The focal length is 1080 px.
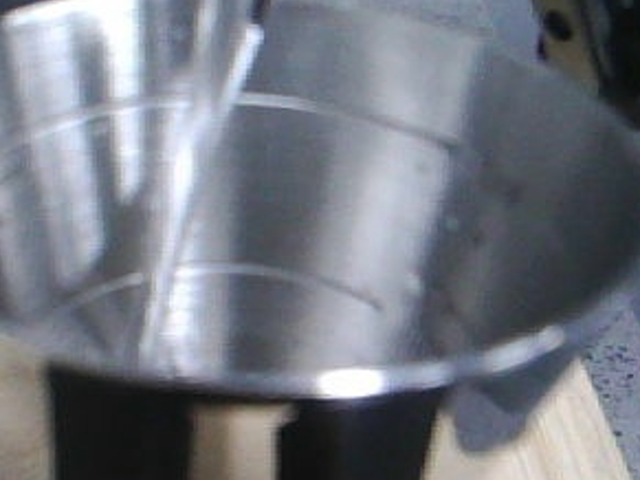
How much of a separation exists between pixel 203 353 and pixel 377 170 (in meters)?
0.032

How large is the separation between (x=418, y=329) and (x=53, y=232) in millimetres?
42

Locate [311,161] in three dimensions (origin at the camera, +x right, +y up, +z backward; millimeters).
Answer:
(-1, 9, -121)

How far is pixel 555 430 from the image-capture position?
0.237m

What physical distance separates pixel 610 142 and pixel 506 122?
1.3 cm

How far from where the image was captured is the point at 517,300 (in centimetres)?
10.7

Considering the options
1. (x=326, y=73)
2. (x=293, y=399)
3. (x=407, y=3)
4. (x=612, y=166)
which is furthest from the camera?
(x=407, y=3)

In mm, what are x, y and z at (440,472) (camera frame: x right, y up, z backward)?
(7, -14, -67)

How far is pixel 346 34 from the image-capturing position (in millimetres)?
113

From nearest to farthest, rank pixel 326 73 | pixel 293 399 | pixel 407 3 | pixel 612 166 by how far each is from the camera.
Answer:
pixel 293 399, pixel 612 166, pixel 326 73, pixel 407 3

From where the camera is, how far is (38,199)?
0.106 m

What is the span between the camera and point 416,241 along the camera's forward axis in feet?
0.393

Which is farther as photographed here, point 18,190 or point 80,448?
point 18,190

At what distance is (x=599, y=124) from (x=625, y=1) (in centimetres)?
4.0

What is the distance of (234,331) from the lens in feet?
0.432

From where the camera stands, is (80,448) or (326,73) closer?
(80,448)

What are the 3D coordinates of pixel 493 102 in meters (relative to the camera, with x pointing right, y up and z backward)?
(0.017, 0.013, -0.108)

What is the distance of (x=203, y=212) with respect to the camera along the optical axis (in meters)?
0.126

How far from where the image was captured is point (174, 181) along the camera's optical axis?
11.7cm

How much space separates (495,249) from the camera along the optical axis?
111 mm

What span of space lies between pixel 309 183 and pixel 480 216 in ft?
0.068

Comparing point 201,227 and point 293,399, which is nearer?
point 293,399

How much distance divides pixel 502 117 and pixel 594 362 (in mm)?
195
